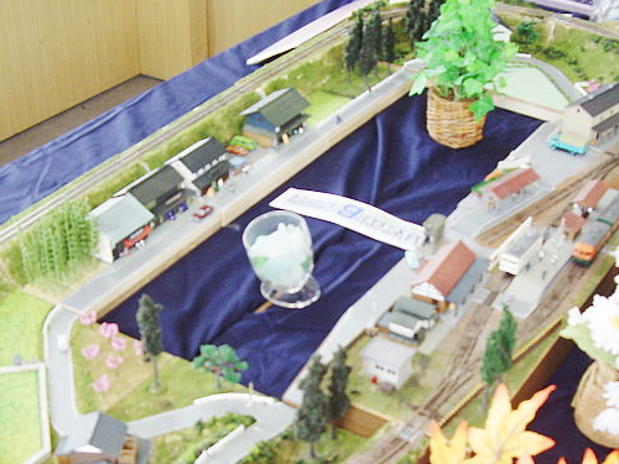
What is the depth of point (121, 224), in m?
1.162
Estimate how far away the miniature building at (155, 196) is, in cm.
131.2
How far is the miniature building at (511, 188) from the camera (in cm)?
132.1
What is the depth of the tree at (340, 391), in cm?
93.5
